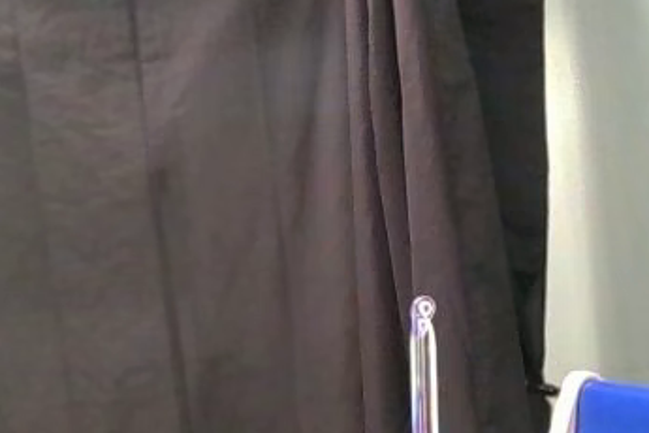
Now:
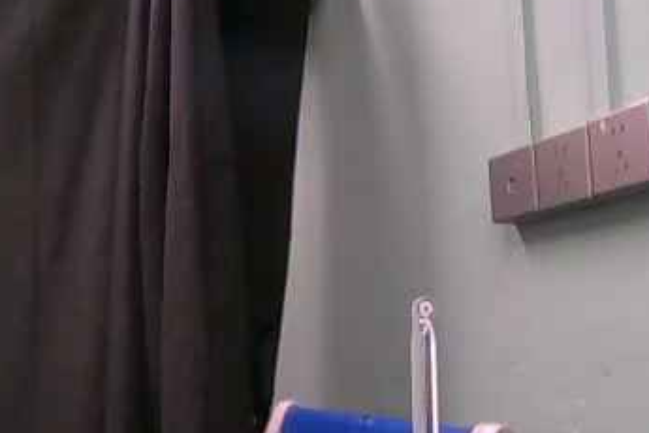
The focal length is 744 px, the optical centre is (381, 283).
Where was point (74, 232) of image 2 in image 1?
[314, 193]
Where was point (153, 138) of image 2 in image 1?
[382, 74]
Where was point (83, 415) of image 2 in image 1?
[342, 386]
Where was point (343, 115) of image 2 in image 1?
[597, 16]
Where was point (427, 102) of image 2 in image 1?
out of view
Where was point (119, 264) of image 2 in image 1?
[361, 221]
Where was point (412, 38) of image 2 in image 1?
out of view
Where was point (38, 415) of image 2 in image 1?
[299, 387]
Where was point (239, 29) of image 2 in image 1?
out of view
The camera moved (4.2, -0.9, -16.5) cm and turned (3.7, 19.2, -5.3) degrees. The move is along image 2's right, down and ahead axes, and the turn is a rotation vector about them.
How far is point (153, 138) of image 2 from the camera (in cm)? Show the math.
Match in image 1: (382, 74)
Lens distortion: small
Corrected for the turn = (382, 74) rotated by (-3.7, -19.2, 5.3) degrees = (144, 105)
Shift in y = 105 - 138 = -33 px
Pixels from centre = 105 - 283 = -178 px
Depth = (focal length * move down - pixels from centre * move ahead) / shift = (744 * (-0.9) - (-178) * (-16.5)) / (-33) = (-669.6 - 2937) / (-33) = -3606.6 / (-33) = 109.3 cm
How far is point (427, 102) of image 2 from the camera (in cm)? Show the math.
Match in image 1: out of view, so can't triangulate
Estimated depth ~ 116.7 cm
